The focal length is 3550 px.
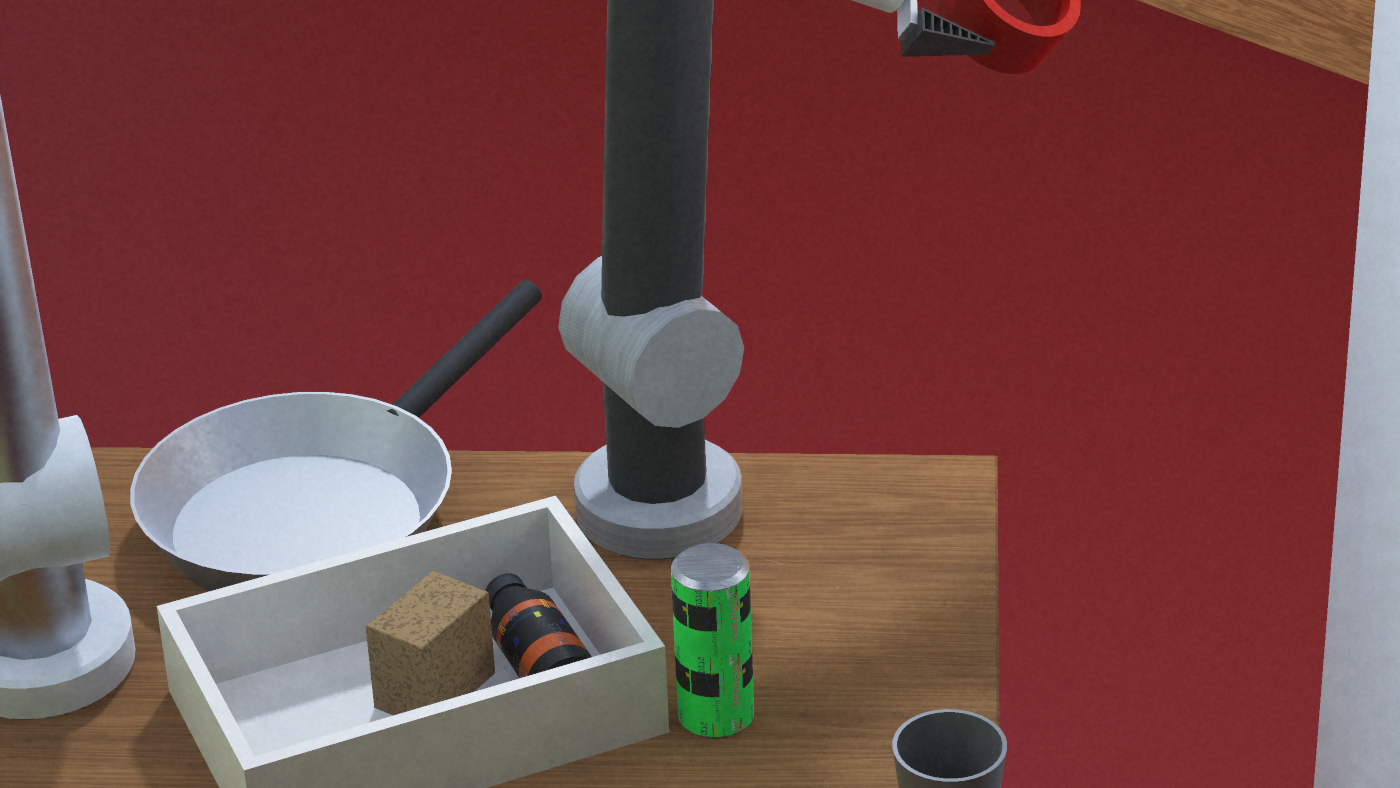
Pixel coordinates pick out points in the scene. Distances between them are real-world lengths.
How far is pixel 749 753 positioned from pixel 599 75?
2.781 meters

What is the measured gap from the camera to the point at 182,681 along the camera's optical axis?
8.045ft

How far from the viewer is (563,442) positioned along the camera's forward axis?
432.8 centimetres

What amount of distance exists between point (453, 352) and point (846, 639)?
43.0 centimetres

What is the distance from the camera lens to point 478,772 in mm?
2402

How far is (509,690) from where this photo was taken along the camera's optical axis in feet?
7.807

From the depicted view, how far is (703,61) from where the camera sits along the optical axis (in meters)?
2.455

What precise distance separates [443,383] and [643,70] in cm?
41.1

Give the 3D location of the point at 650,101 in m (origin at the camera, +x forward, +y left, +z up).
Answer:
(2.451, 0.034, 0.202)

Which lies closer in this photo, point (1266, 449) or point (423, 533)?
point (423, 533)

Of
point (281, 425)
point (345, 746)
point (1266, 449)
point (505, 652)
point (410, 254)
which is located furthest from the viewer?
point (410, 254)

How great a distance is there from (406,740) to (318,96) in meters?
2.831

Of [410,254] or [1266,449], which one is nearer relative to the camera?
[1266,449]

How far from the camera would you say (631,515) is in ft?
8.578

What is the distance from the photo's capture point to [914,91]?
5.045m

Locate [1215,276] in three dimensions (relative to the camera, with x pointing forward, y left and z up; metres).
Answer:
(4.599, -0.668, 0.152)

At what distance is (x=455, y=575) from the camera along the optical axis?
2.554 meters
